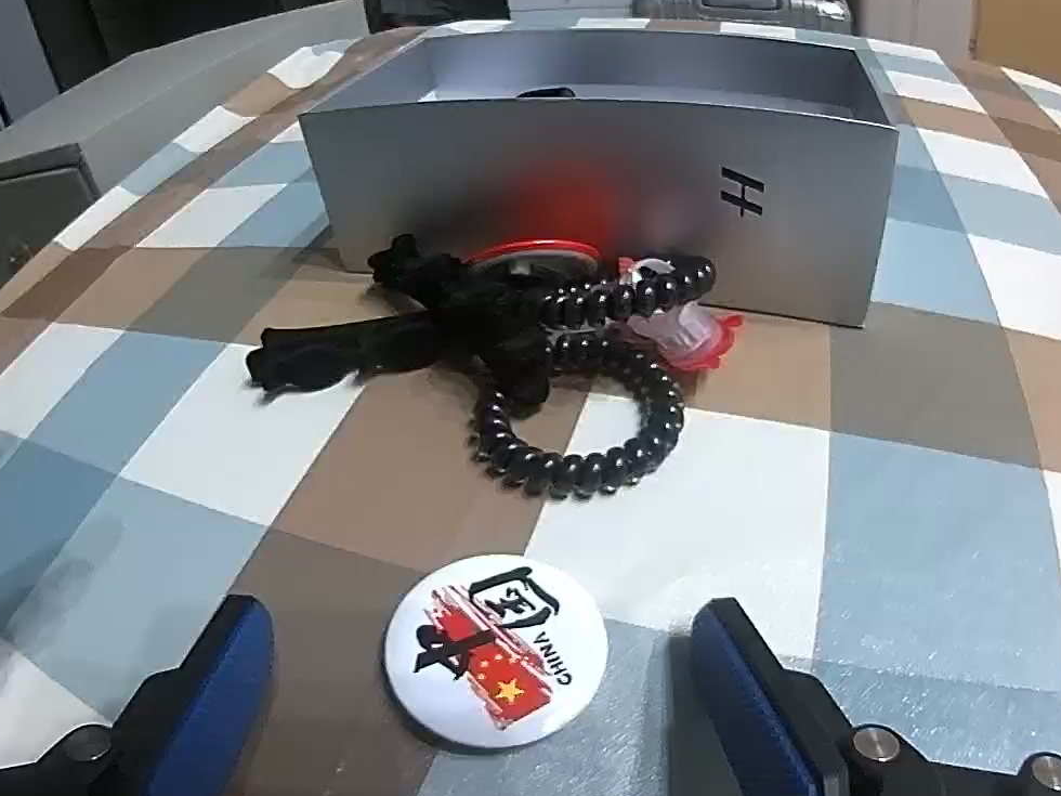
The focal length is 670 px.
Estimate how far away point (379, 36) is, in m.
0.540
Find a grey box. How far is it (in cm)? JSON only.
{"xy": [741, 152], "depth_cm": 15.6}
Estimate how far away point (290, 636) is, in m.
0.135
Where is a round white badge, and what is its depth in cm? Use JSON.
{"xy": [495, 650], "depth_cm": 12.0}
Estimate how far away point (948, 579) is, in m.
0.116
